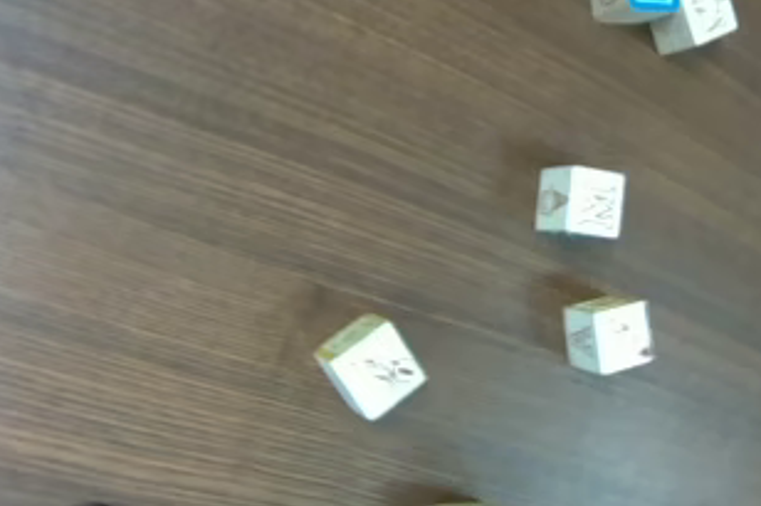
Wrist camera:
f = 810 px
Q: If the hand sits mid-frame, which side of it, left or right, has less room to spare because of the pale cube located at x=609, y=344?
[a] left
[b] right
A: [b] right
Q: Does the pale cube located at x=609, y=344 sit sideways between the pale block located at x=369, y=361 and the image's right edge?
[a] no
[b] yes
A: [b] yes
